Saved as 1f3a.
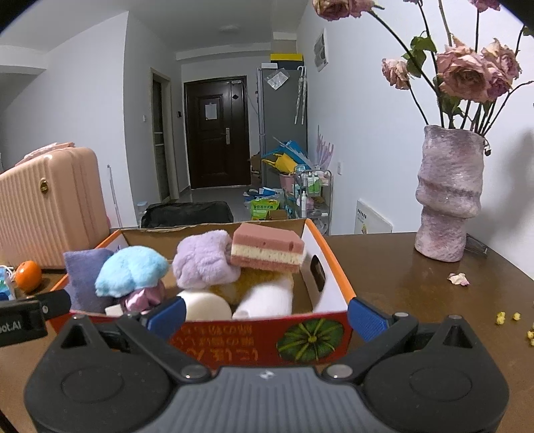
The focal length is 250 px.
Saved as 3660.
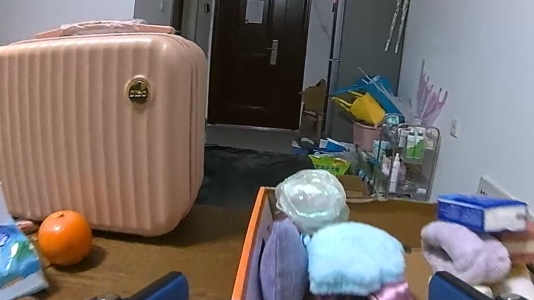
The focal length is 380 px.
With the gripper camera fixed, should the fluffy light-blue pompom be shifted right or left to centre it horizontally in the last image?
left
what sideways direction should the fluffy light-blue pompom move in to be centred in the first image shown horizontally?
right
